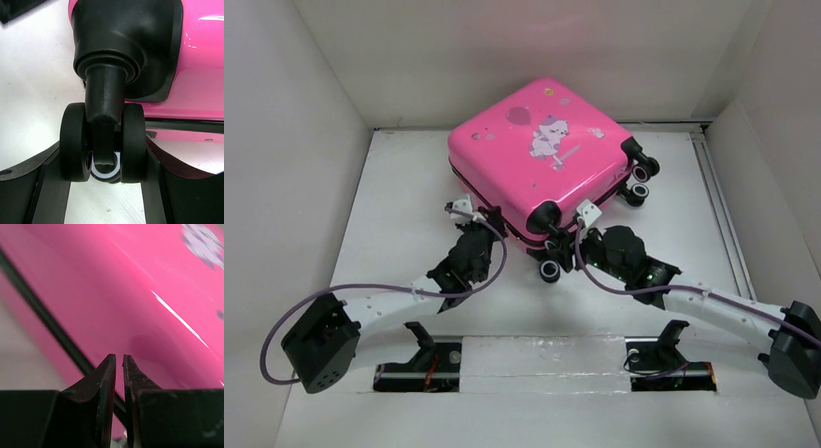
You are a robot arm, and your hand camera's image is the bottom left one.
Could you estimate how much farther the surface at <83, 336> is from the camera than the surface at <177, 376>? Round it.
The gap is 5 centimeters.
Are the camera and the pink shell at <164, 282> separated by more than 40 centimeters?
No
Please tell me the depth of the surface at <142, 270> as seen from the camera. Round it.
Looks like 14 centimeters.
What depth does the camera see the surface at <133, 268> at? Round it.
Approximately 14 centimeters.
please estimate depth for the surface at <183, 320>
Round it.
That's 14 centimeters.
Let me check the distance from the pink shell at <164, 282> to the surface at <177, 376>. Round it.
Close to 8 centimeters.
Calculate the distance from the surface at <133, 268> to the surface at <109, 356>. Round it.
About 7 centimeters, straight-line.
